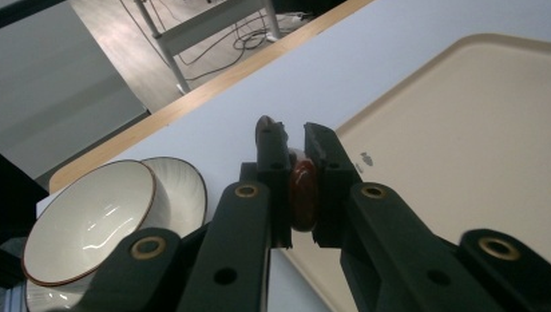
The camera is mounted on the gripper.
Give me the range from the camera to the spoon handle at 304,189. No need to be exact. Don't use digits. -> Ninety millimetres
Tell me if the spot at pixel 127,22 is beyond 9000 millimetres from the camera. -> Nope
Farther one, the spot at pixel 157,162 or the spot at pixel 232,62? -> The spot at pixel 232,62
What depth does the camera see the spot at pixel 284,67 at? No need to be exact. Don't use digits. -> Four hundred seventy-seven millimetres
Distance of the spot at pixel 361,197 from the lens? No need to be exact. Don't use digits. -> Seventy-five millimetres
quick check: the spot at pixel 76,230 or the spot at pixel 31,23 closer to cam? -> The spot at pixel 76,230
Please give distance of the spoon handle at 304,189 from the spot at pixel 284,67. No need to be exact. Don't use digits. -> Four hundred seventeen millimetres
